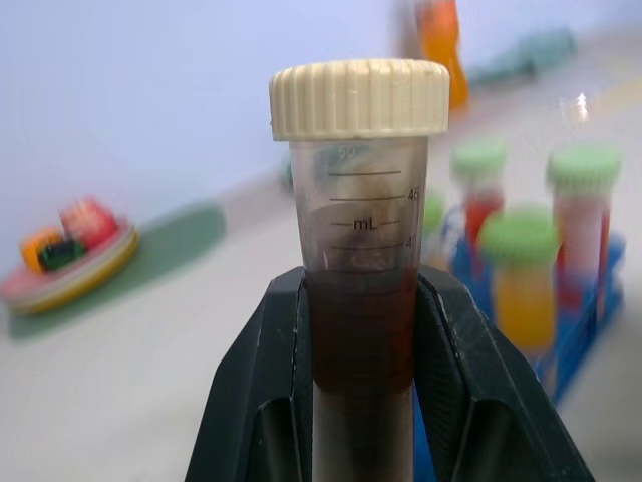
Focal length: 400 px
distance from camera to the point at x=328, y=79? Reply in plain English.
Roughly 65 millimetres.
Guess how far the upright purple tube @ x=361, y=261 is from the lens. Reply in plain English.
It's about 76 millimetres away.
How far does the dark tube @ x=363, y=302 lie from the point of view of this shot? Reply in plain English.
I'd estimate 78 millimetres.
